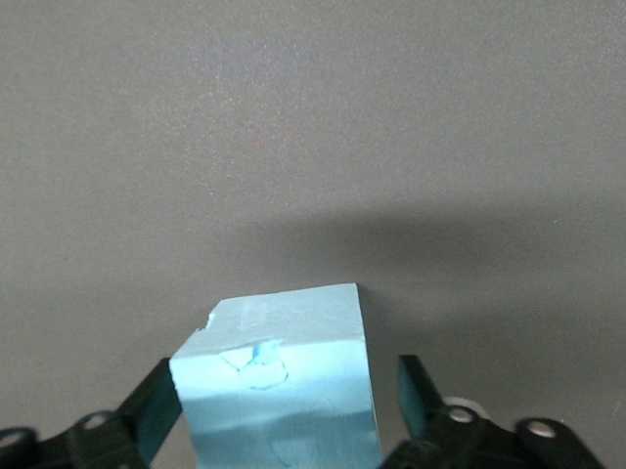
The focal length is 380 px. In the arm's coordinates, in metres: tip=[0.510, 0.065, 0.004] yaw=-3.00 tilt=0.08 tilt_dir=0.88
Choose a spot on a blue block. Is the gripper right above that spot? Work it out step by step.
Blue block: pixel (279, 392)
Going straight down, the gripper lands at: (292, 381)
Offset right in the image ≈ 0.002 m
Offset up in the image ≈ 0.022 m (as if seen from straight overhead; perspective puts the point's pixel below the landing spot)
Image right, in the arm's axes = (cos(yaw), sin(yaw)) = (cos(-3.00), sin(-3.00)) = (-0.990, -0.141)
Image up, in the arm's axes = (-sin(yaw), cos(yaw)) = (0.141, -0.990)
Move = offset right × image right + offset up × image up = 0.002 × (-0.990, -0.141) + 0.022 × (0.141, -0.990) = (0.001, -0.022) m
Goal = tip + move = (0.510, 0.065) + (0.001, -0.022) = (0.511, 0.043) m
Distance to move = √(0.001² + (-0.022)²) = 0.022 m
Lined up (within 0.02 m)? 0.022 ≥ 0.02, so no
